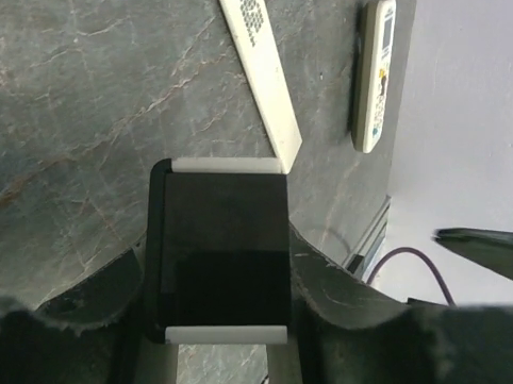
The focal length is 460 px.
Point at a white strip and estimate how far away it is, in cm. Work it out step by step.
Location: (257, 334)
Edge pixels: (165, 335), (286, 335)
Size in pixels = 286 - 165 = 121 px
Actual size ≈ 1.8 cm
Depth = focal length * actual size / size in pixels = 460 * 1.8 / 121 = 6.8 cm
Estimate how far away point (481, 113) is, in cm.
65.8
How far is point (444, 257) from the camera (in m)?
0.739
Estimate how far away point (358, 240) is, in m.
0.570
